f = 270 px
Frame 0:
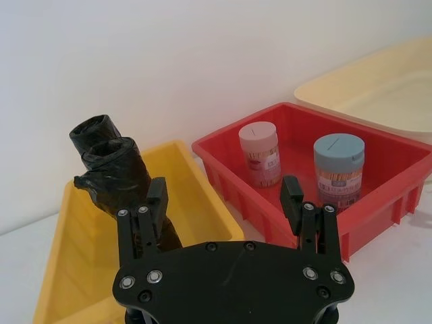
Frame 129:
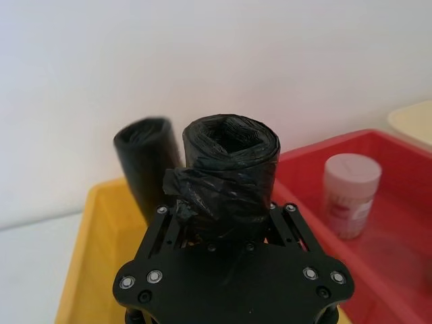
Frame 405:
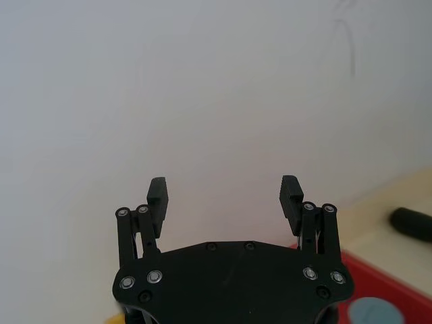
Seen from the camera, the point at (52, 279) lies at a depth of 14.4 inches.
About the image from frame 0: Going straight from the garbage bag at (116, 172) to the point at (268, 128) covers 8.8 inches.
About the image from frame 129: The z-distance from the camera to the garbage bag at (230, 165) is 4.3 inches.
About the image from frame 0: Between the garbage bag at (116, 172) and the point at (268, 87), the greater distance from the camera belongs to the point at (268, 87).
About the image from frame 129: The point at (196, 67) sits 11.9 inches from the camera.
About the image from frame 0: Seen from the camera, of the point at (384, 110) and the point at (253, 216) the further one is the point at (384, 110).
